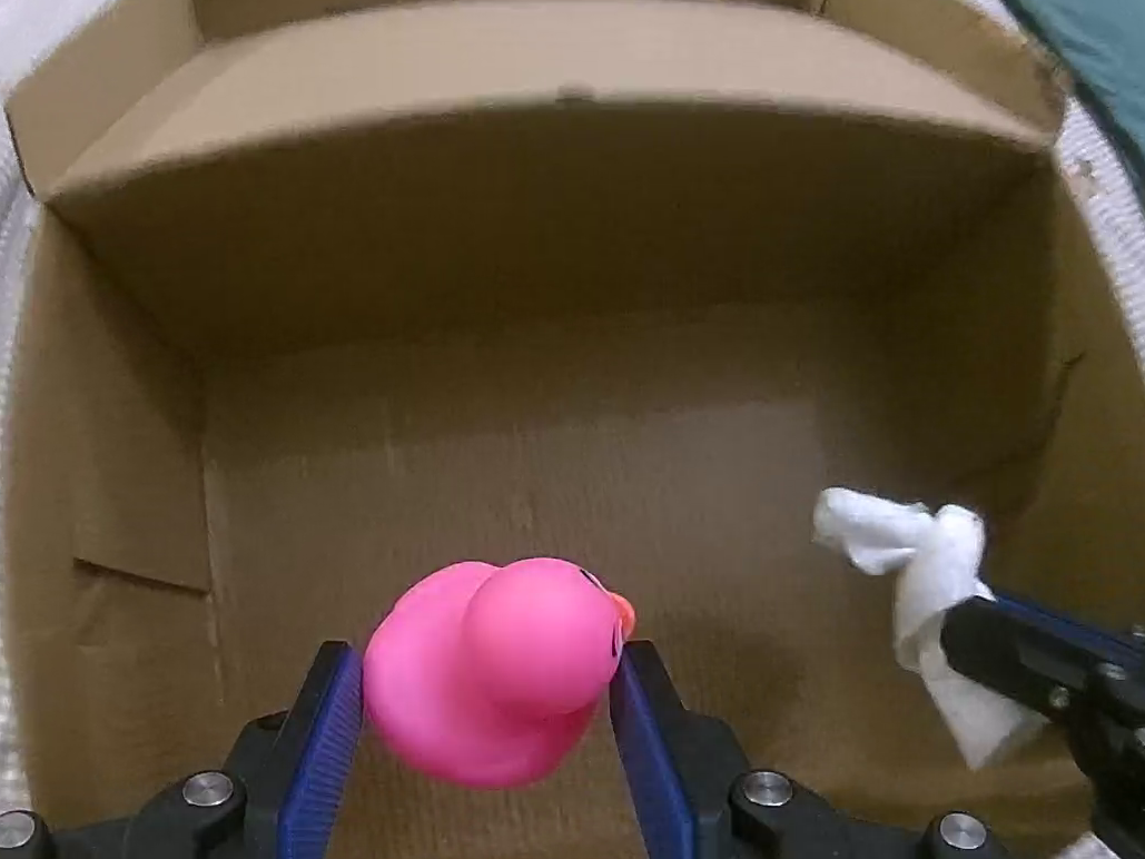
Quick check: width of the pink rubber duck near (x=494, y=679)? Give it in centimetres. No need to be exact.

4

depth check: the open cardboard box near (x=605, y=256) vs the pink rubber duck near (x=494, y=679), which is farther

open cardboard box

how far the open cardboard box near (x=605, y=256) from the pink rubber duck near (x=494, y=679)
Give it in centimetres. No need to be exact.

14

